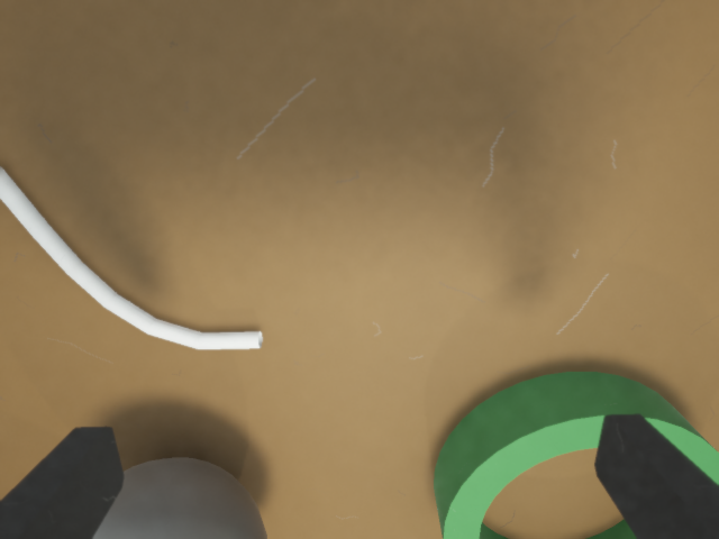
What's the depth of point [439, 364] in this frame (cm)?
Maybe 16.3 cm.
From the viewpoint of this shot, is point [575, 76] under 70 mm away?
nope
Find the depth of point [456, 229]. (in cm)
I'd say 14.5 cm.
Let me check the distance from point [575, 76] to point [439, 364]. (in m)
Close to 0.101 m.
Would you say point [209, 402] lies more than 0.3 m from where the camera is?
nope
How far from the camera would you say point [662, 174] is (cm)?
13.8 cm, roughly.
